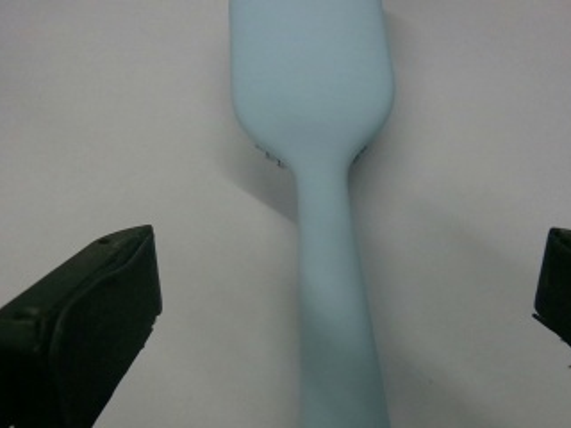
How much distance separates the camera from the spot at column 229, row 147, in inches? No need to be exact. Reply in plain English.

That's 8in.

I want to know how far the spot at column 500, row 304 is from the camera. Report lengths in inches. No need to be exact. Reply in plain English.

Maybe 6in.

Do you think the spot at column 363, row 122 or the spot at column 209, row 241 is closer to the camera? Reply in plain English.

The spot at column 363, row 122 is in front.

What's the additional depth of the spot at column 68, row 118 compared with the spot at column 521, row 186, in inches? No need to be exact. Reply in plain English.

Around 2in, I think.

